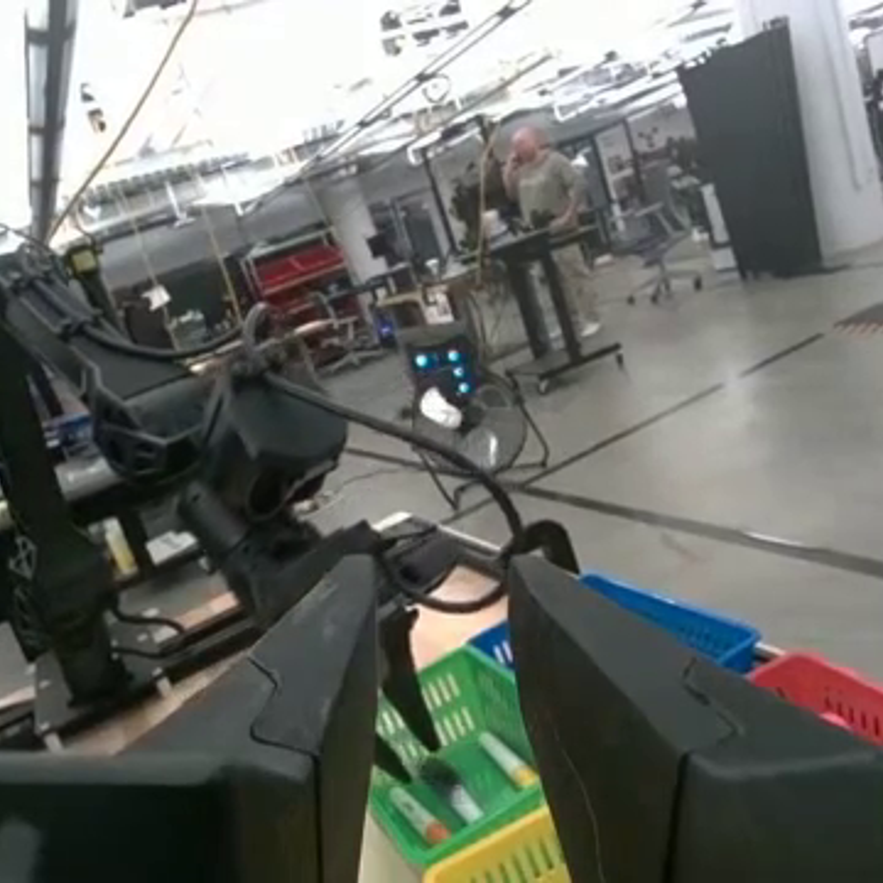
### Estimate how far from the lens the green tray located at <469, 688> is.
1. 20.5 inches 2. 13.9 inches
1. 20.5 inches

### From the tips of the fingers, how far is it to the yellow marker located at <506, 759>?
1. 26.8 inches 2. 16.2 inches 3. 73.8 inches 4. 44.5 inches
2. 16.2 inches

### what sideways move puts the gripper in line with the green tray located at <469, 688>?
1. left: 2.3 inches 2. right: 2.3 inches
2. right: 2.3 inches

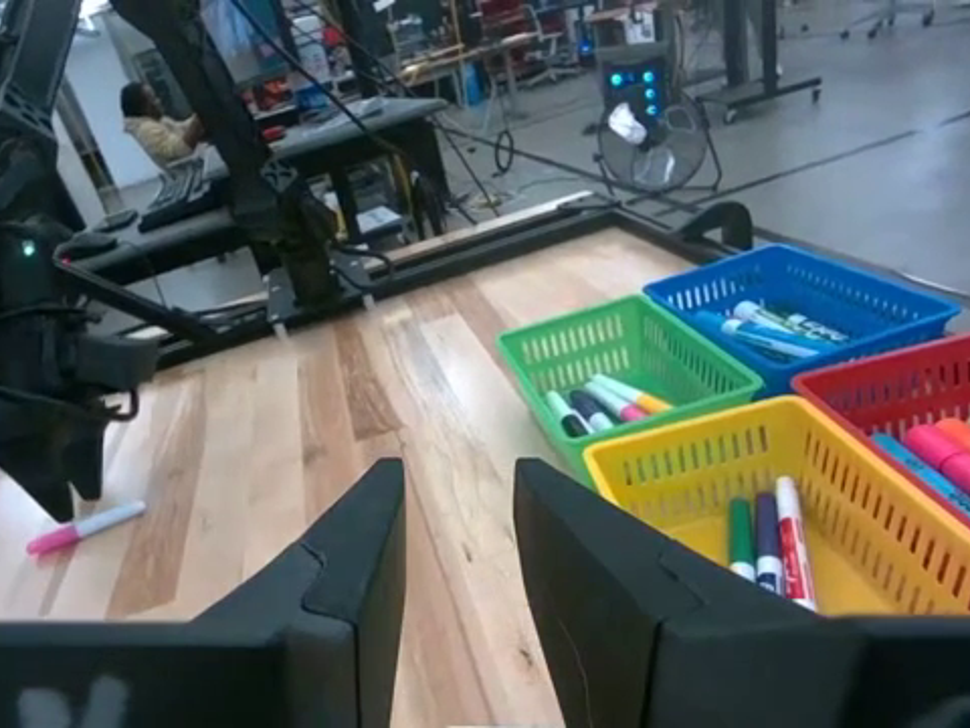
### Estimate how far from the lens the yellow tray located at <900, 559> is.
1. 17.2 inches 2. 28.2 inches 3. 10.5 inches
3. 10.5 inches

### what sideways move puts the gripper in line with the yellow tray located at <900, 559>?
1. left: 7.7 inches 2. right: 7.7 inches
2. right: 7.7 inches

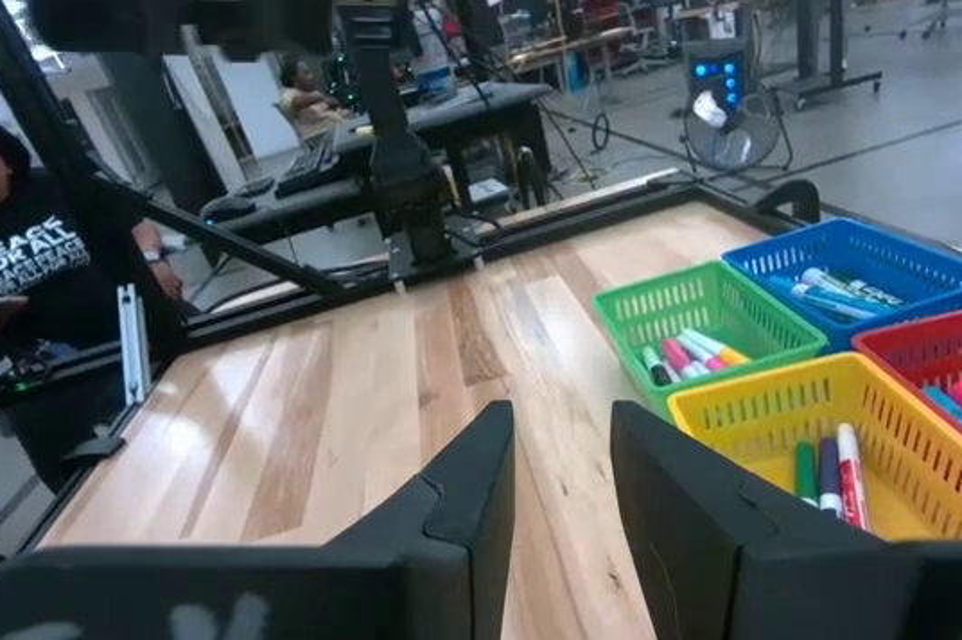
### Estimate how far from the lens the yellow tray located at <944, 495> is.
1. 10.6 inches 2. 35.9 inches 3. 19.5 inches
1. 10.6 inches

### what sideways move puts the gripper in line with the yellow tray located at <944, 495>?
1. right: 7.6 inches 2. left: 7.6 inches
1. right: 7.6 inches

